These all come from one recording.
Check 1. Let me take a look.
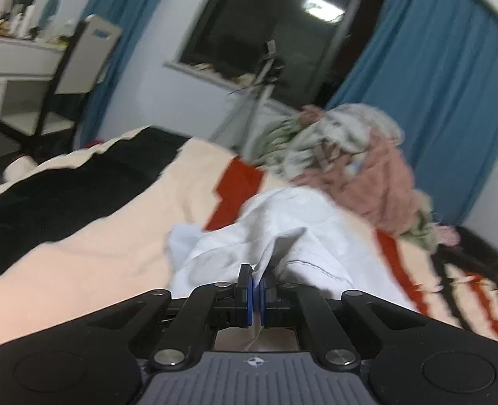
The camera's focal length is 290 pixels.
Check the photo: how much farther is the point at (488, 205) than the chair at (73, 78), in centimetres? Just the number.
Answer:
66
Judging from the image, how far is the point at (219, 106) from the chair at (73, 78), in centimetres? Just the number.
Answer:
91
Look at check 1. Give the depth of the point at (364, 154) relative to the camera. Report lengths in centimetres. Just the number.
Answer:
124
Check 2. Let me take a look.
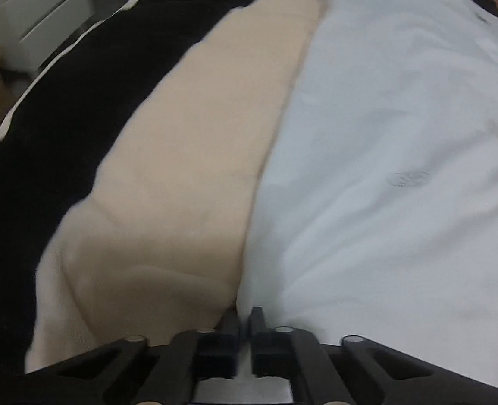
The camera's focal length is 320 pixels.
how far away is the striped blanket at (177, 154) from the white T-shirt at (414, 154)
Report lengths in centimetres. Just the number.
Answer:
18
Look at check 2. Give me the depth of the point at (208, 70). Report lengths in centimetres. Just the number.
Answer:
23
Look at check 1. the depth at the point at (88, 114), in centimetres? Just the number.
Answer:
157
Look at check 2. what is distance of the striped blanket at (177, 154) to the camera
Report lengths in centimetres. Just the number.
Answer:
20
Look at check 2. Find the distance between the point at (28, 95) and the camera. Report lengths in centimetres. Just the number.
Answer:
20
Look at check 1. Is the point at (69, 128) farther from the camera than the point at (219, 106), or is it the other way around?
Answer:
point at (219, 106)
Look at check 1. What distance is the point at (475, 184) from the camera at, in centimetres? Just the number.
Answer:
175
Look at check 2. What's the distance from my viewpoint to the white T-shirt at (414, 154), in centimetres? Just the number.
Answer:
23
